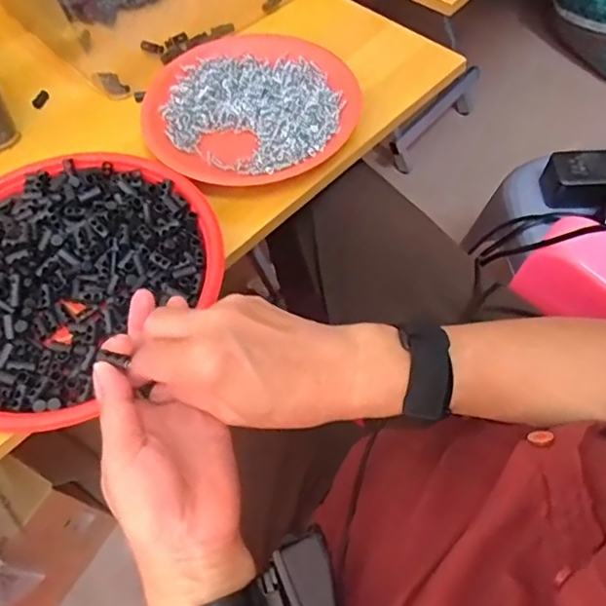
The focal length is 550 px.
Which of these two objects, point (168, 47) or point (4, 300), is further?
point (168, 47)

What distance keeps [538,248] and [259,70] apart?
30.9cm

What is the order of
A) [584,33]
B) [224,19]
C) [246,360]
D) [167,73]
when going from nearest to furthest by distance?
[246,360] → [167,73] → [224,19] → [584,33]

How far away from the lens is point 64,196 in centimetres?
44.1

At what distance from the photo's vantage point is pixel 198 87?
520mm

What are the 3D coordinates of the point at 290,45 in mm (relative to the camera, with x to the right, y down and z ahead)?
(-12, -252, 534)

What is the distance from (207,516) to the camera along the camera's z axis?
0.29m

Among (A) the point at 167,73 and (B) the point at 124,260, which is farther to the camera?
(A) the point at 167,73

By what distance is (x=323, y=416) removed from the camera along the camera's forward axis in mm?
302

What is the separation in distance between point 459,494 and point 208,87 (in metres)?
0.42

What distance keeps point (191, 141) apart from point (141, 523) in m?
0.34

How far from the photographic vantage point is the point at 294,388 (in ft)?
0.94

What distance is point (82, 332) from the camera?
39.8 centimetres

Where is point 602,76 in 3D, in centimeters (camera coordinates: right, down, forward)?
(67.7, -51.2, 123.5)

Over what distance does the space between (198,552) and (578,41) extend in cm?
137.5

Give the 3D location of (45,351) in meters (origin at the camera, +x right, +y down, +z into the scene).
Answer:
(-0.186, 0.035, 0.395)

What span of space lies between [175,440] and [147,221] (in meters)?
0.19

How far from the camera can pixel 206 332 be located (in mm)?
280

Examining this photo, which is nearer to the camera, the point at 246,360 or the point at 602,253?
the point at 246,360

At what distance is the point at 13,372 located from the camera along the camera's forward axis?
37.9 cm

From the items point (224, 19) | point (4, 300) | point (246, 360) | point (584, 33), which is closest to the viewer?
point (246, 360)

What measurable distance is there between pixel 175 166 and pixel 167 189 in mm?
30

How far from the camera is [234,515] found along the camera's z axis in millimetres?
300
